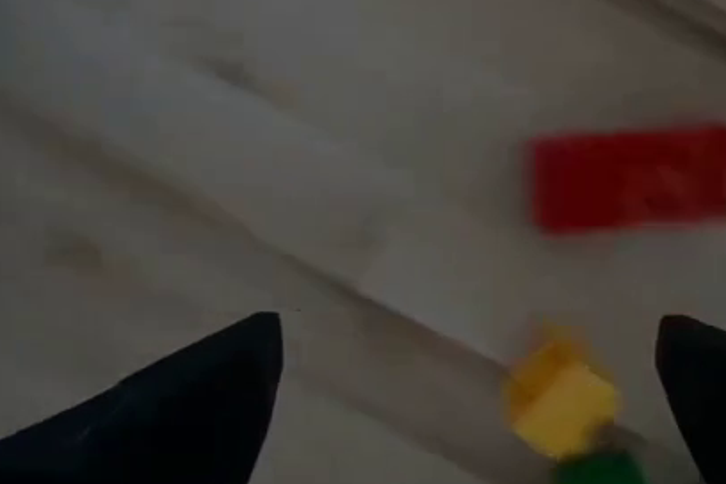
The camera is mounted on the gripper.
the red block left-right relation to gripper = right
TCP to the red block along tool axis (cm) = 8.5
the red block vert. offset from the gripper's centerline, wrist cam (cm) = up by 0.8
